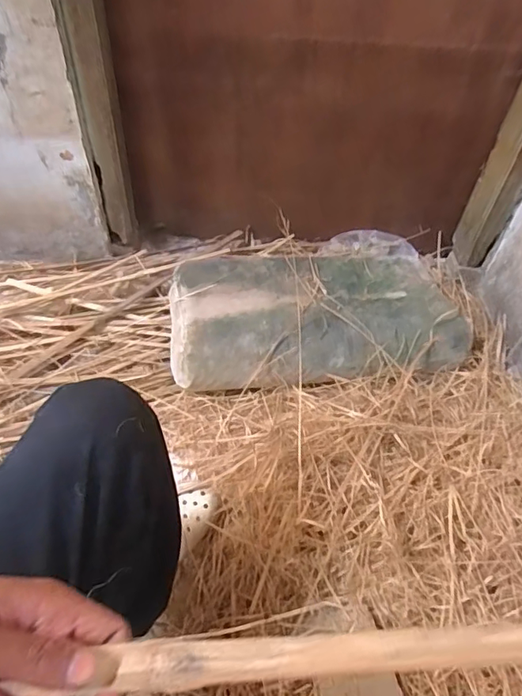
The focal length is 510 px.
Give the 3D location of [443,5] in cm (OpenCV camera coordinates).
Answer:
(34.1, -64.0, 95.9)

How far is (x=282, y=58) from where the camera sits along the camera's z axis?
102.8 centimetres

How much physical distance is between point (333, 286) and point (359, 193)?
27.3cm

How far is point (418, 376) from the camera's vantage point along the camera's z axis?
1.075 meters

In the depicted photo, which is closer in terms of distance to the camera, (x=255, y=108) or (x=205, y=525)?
(x=205, y=525)

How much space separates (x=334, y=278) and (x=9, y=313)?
2.363 ft

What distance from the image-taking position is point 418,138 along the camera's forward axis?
114.8 centimetres

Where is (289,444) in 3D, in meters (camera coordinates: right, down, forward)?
(0.050, 0.167, 0.882)

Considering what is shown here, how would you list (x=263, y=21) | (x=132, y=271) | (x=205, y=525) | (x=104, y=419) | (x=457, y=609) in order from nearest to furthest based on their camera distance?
(x=104, y=419) → (x=457, y=609) → (x=205, y=525) → (x=263, y=21) → (x=132, y=271)

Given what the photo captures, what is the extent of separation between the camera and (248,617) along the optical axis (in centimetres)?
72.8

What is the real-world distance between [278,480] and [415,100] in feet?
2.717

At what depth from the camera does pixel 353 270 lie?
117.6 centimetres

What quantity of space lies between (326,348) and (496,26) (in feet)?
2.244

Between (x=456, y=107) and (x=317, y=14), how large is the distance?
0.352 metres

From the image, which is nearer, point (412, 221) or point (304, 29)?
point (304, 29)

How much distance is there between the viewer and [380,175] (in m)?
1.214

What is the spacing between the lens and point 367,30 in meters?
1.004

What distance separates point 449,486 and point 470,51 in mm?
829

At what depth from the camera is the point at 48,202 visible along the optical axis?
45.24 inches

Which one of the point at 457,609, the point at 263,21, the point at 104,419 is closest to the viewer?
the point at 104,419

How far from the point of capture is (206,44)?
1.013 m

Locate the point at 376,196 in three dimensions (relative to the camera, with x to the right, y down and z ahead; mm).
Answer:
(284, -371, 1255)

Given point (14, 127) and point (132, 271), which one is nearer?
point (14, 127)
